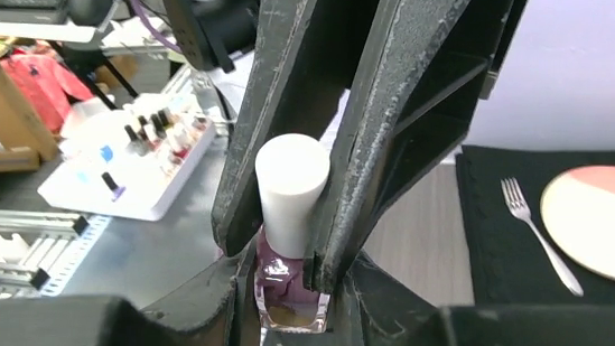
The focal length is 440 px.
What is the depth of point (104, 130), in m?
0.90
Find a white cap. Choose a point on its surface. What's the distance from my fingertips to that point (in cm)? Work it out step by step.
Where the fingertips would meet: pixel (299, 237), depth ≈ 14.9 cm
White cap: pixel (291, 161), depth ≈ 9.5 cm
Forward = object depth - fingertip depth = 9.5 - 14.9 = -5.4 cm
Right of the fingertips ≈ -0.1 cm
Down from the fingertips ≈ -2.3 cm
Distance = sqrt(forward^2 + right^2 + down^2) = sqrt((-5.4)^2 + (-0.1)^2 + (-2.3)^2) = 5.9 cm
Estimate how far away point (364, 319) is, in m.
0.07
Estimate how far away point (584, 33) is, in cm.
61.6
